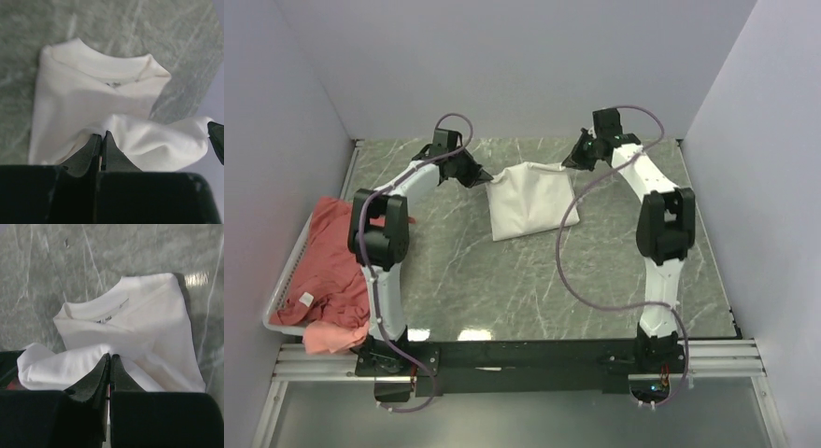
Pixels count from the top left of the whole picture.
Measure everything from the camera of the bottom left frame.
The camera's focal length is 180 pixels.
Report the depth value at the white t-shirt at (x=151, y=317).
~24.6 cm
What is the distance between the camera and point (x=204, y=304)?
~20.9 cm
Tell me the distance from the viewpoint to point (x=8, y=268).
~46.5 cm
